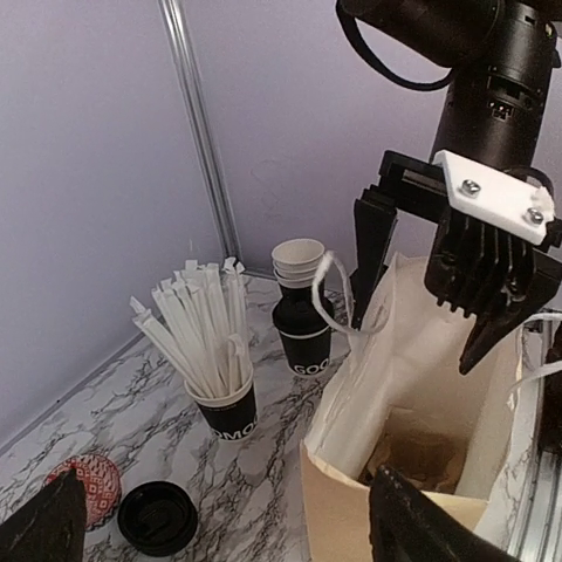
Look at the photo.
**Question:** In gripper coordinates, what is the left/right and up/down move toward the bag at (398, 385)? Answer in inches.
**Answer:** In the end effector's frame, pointing the fingers straight at the bag at (398, 385) calls for a shift of 7.7 inches right and 7.2 inches down.

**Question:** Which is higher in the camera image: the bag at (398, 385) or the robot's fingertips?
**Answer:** In the camera image, the bag at (398, 385) appears higher than the robot's fingertips.

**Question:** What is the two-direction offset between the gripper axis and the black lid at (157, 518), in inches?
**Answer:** Move the gripper 3.1 inches left and 12.9 inches down.

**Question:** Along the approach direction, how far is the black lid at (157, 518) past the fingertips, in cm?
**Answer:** Approx. 19.7 centimetres.

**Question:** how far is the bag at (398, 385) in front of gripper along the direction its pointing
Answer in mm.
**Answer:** Something like 264 millimetres.

